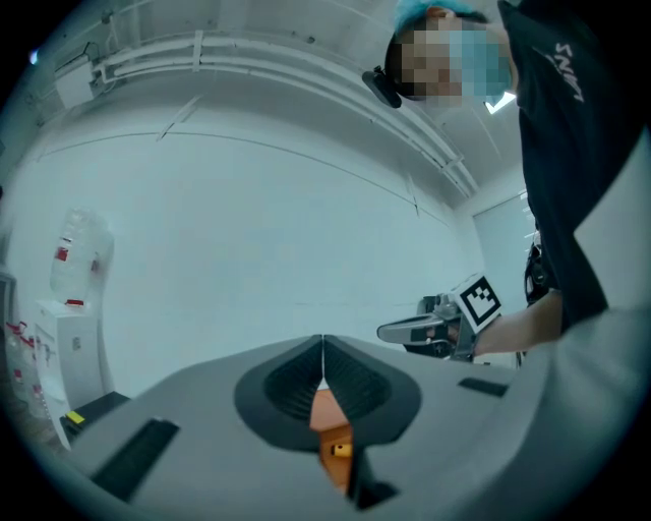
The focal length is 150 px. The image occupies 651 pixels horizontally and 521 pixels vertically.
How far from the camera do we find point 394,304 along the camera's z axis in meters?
1.047

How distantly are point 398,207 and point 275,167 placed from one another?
115.8 centimetres

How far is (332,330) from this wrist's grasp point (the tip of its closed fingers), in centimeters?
78.4

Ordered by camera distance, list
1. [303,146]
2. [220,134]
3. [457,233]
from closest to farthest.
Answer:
1. [220,134]
2. [303,146]
3. [457,233]

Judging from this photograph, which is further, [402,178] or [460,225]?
[460,225]

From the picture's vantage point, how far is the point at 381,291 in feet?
3.376

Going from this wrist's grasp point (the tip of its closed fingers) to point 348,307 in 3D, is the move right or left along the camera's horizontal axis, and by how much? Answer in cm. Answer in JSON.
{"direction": "right", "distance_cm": 12.7}

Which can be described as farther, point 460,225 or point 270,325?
point 460,225

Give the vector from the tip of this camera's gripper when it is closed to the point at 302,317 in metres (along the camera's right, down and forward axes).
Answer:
(-0.130, 0.251, 0.658)

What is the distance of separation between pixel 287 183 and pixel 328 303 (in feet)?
2.629

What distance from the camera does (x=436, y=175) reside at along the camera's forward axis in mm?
2331

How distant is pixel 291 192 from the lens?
925mm

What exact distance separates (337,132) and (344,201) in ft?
3.062

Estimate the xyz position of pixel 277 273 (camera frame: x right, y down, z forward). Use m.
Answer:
(-0.253, 0.068, 0.774)

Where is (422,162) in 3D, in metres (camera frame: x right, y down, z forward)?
(1.713, -1.736, 2.174)

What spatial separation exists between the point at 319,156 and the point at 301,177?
333 mm

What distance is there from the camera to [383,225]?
1.211m

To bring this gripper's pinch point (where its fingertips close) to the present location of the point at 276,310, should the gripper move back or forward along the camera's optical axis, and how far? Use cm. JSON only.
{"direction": "forward", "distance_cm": 61.4}

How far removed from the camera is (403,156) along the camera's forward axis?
6.057 ft

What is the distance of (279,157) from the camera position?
0.955 meters

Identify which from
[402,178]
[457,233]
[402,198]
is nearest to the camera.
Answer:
[402,198]

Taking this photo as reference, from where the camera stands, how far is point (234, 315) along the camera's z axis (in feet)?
2.086

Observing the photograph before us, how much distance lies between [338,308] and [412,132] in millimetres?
1865

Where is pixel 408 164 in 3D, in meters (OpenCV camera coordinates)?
(1.184, -1.378, 1.833)

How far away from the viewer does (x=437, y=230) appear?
1.664 metres

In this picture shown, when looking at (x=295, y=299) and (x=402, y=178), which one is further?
(x=402, y=178)

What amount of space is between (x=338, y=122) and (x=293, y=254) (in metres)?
1.687
